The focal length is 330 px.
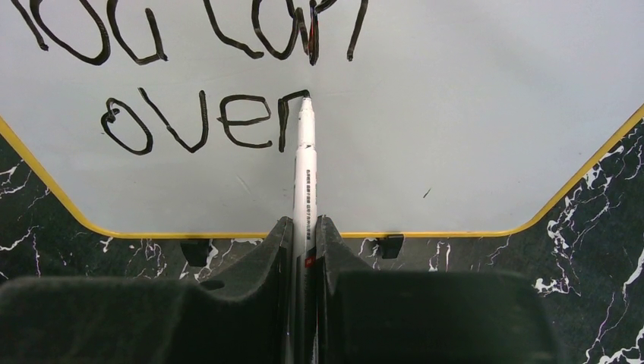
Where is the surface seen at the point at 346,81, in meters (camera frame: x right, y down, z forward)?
(0.012, -0.050, 0.159)

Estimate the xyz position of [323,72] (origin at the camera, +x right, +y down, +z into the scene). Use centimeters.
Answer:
(0.1, -5.3, 15.5)

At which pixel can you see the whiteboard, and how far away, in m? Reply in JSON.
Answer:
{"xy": [471, 136], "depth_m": 0.191}

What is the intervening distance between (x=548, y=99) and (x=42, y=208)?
1.203ft

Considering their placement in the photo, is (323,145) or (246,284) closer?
(246,284)

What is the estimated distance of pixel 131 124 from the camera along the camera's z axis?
6.76 inches

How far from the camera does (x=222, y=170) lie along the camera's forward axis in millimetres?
201

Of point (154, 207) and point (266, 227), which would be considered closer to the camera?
point (154, 207)

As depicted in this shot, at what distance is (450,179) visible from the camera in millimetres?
219

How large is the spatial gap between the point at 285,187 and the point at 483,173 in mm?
131

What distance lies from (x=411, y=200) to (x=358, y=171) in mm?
52

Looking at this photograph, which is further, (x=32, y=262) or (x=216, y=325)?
(x=32, y=262)

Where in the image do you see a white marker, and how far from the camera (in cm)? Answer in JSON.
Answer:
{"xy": [306, 163], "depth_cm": 14.5}

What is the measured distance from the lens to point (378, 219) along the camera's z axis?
25.0 centimetres

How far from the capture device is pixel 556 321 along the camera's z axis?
1.013ft

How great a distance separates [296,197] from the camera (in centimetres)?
14.0

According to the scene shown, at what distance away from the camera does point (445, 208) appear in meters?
0.243

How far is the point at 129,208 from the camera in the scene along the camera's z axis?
0.224m

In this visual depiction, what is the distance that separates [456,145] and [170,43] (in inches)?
6.28
